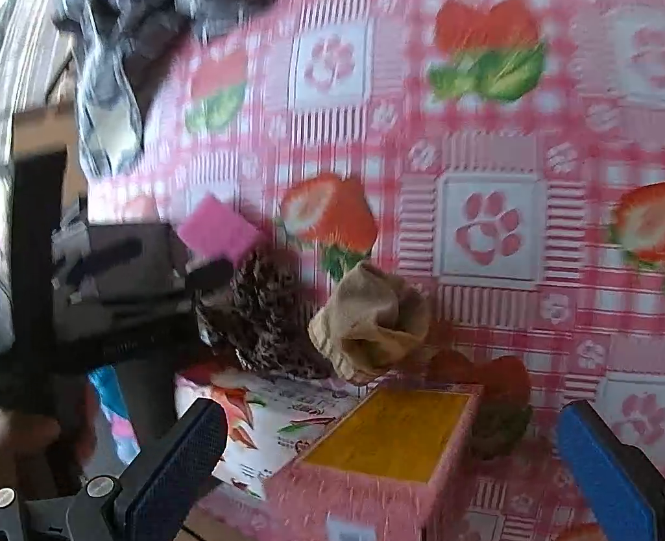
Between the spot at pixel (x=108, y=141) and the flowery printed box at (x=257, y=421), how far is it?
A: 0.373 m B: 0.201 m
A: 0.373 m
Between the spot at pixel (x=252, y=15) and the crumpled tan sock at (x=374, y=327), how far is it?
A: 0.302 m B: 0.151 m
A: 0.302 m
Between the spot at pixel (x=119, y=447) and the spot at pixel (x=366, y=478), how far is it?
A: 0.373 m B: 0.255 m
A: 0.373 m
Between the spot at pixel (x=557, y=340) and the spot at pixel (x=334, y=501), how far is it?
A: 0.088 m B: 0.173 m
B: 0.173 m
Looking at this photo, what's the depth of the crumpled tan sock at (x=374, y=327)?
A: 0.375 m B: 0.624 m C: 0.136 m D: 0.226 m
D: 0.226 m
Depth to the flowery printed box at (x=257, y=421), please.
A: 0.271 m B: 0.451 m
A: 0.271 m
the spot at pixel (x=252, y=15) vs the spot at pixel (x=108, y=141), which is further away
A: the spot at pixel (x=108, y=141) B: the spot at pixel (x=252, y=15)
A: the spot at pixel (x=108, y=141)
